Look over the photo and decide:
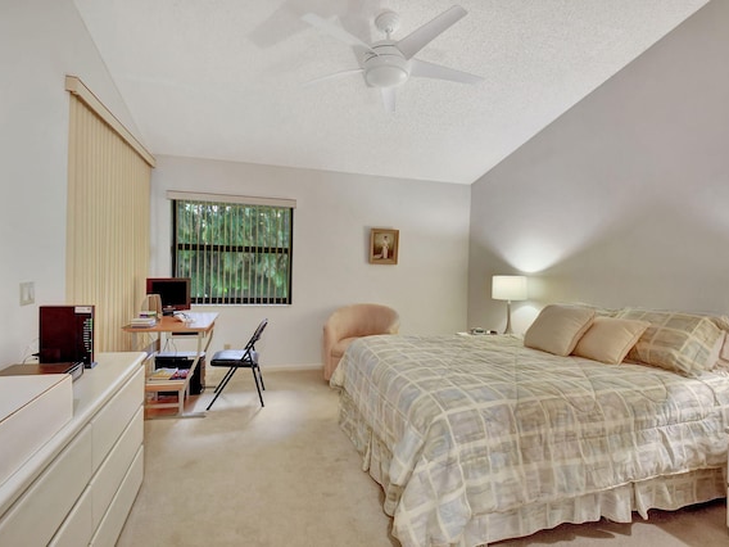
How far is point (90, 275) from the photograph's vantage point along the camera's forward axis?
2741 mm

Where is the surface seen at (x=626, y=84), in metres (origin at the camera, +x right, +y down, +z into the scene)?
(2.16, -1.56, 3.14)

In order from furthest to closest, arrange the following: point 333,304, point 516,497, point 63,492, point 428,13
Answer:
point 333,304 > point 428,13 > point 516,497 > point 63,492

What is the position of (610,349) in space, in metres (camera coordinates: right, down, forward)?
(1.65, 0.51, 2.56)

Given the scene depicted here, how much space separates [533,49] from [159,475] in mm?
3950

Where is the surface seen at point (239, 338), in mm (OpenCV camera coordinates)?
(-1477, 763, 4396)

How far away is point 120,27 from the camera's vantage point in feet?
8.41

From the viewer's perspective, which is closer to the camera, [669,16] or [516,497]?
[516,497]

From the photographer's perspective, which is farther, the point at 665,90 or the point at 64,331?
the point at 665,90

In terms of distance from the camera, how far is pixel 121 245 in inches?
131

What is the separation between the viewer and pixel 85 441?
133 cm

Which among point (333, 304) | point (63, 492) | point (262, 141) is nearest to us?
point (63, 492)

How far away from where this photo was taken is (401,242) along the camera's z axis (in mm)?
4990

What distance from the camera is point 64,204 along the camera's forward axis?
2328 millimetres

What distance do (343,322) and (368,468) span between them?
216cm

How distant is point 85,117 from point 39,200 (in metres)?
0.92

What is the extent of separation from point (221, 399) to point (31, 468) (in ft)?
8.85

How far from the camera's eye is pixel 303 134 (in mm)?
3923

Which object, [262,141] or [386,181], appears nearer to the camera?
[262,141]

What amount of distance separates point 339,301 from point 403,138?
6.81 ft

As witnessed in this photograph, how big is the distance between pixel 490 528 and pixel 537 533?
1.24ft

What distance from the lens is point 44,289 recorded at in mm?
2087

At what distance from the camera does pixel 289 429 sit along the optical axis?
9.73ft
